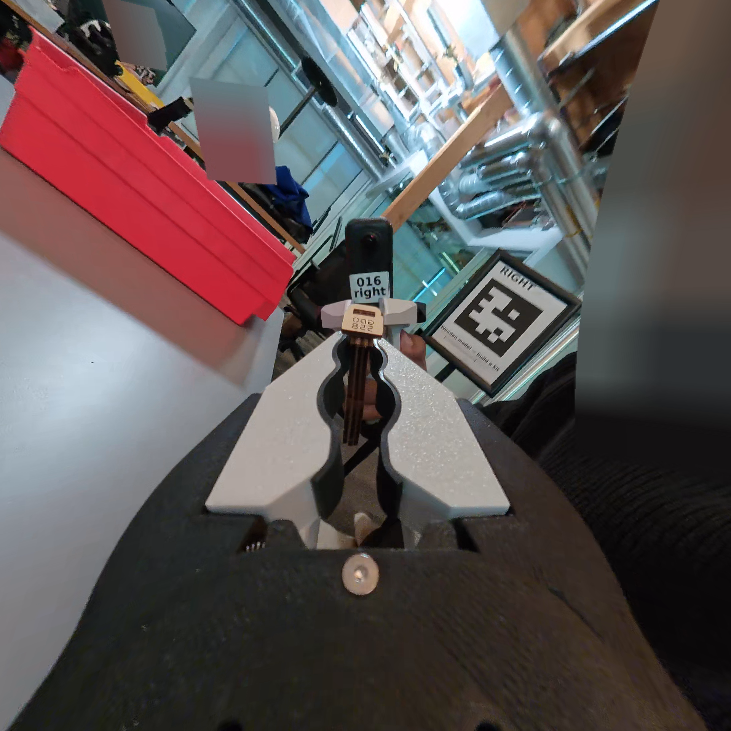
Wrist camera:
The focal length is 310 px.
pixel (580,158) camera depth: 211.2 cm.
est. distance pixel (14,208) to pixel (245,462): 32.3 cm.
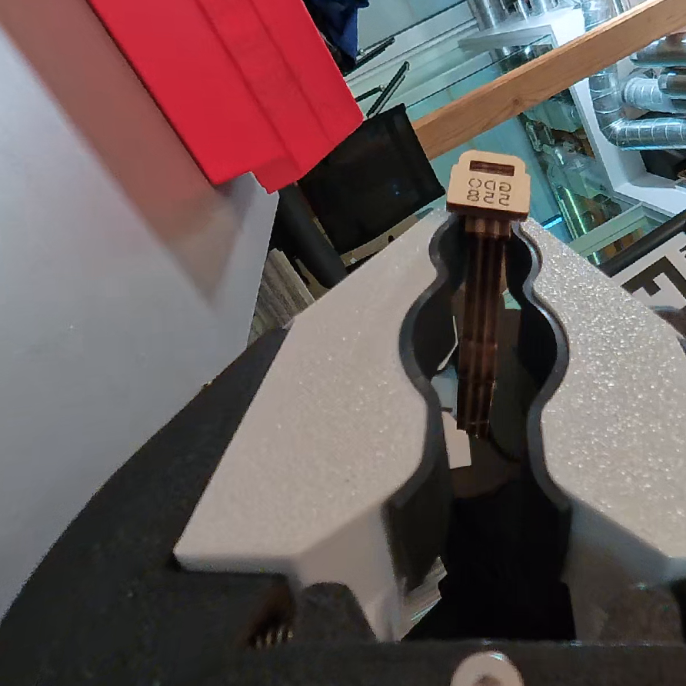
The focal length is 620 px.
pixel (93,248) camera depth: 22.5 cm.
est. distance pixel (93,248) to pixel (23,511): 10.6 cm.
